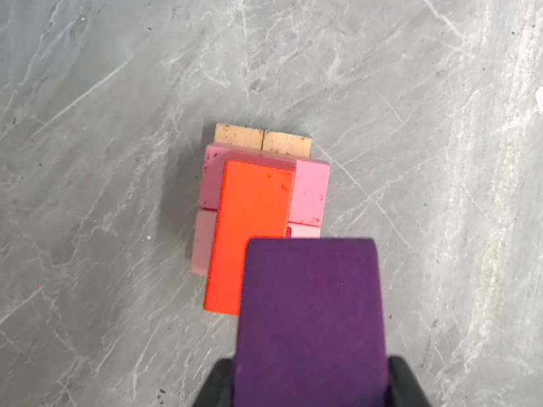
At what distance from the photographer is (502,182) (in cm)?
23.5

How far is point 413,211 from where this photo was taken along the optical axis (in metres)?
0.242

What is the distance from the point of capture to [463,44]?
0.222 metres

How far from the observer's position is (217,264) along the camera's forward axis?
191mm

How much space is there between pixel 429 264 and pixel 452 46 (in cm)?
11.3

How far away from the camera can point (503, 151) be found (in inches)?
9.12

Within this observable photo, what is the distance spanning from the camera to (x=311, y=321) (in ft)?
0.305

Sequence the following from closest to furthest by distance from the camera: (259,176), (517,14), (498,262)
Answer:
(259,176)
(517,14)
(498,262)

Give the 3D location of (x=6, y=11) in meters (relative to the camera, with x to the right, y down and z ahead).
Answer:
(-0.140, -0.097, 0.236)

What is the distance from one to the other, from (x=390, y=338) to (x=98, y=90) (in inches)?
8.09

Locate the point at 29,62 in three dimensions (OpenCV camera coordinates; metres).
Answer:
(-0.128, -0.072, 0.241)

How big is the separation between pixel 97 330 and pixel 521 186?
246 millimetres

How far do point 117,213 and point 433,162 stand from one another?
0.174m

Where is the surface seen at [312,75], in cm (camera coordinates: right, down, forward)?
(2.2, -6.5, 23.1)

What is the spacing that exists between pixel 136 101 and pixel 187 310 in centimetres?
11.1

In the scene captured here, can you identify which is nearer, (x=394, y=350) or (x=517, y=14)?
(x=517, y=14)

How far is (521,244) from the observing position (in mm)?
241

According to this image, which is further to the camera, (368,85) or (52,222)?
(52,222)

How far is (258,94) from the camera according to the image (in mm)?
235

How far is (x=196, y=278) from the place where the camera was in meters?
0.258

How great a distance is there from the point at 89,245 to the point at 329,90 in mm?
153

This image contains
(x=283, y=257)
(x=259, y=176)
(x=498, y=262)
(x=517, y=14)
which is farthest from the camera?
(x=498, y=262)
